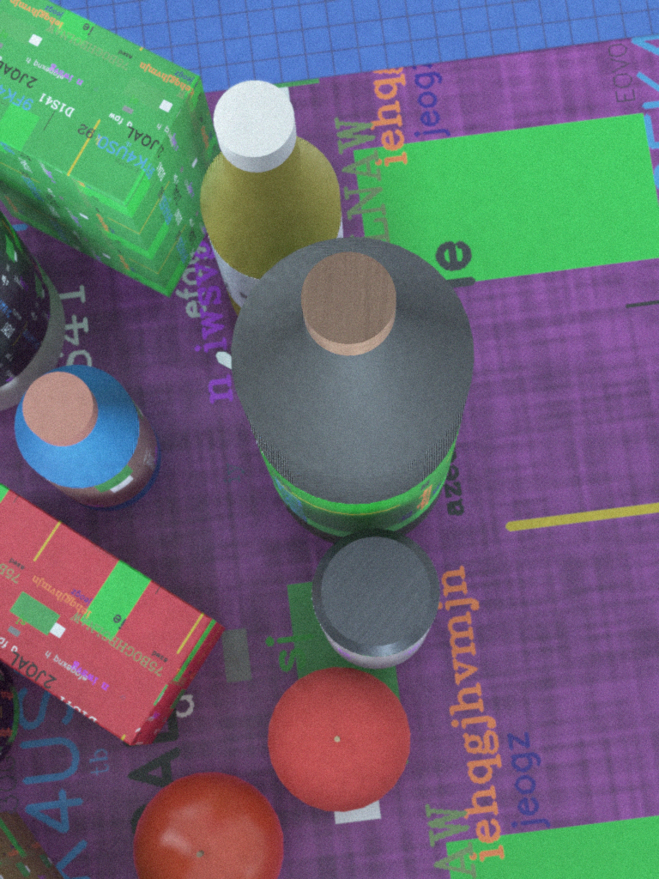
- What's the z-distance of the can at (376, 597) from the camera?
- 68.3 centimeters or so.
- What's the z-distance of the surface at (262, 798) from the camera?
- 76.3 centimeters or so.
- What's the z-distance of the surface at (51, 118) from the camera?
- 70.6 centimeters or so.
